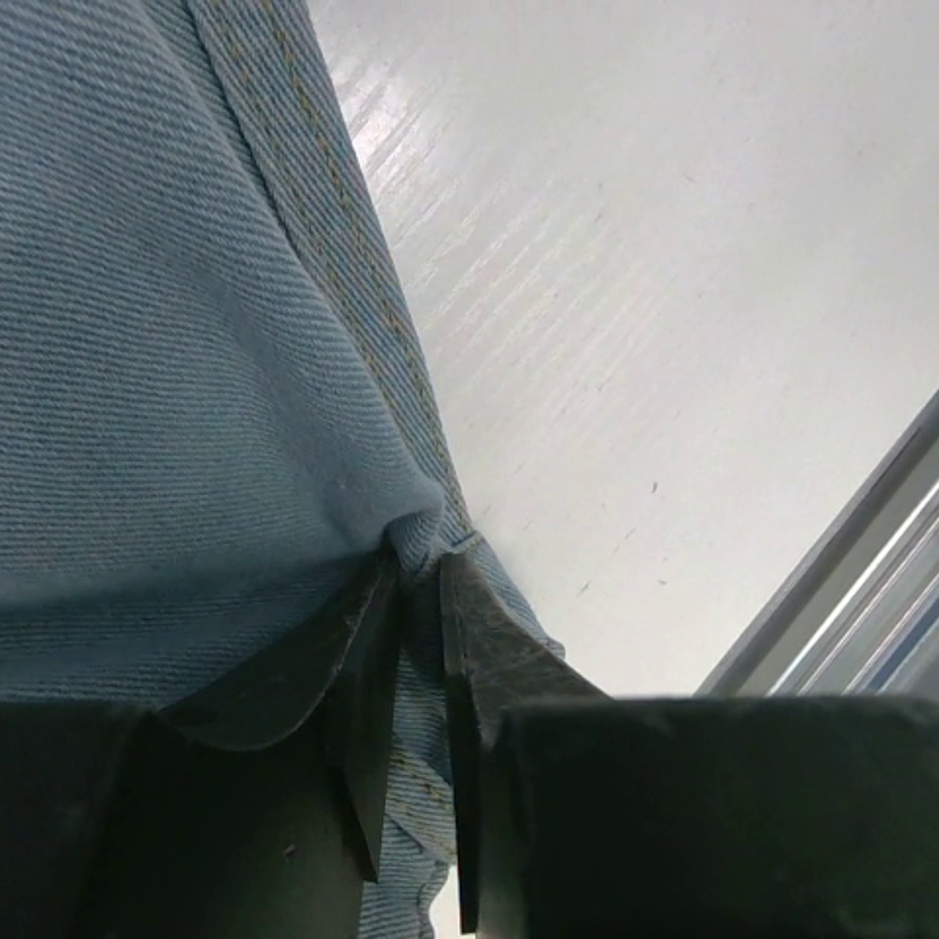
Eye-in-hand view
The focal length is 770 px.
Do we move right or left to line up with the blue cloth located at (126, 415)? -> Compared with the jaws, the blue cloth is off to the left.
